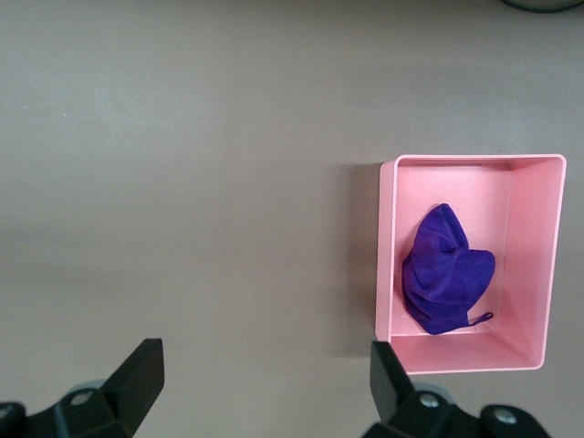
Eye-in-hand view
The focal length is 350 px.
**Depth reading at the point at (92, 140) in millimeters?**
543 millimetres

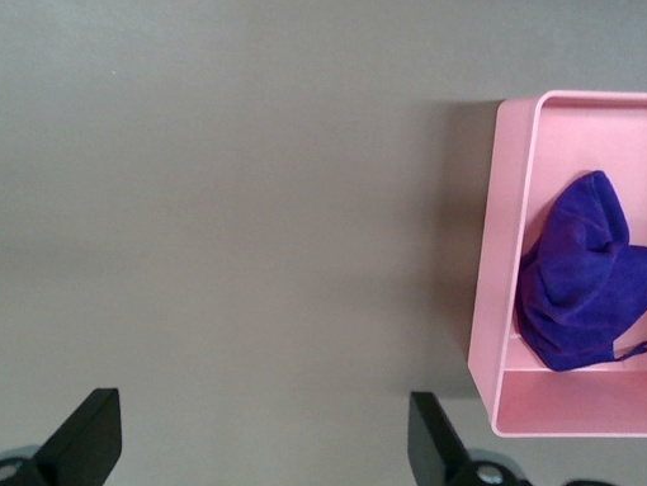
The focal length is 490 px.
**Depth reading at the point at (294, 329) in millimeters?**
548 millimetres

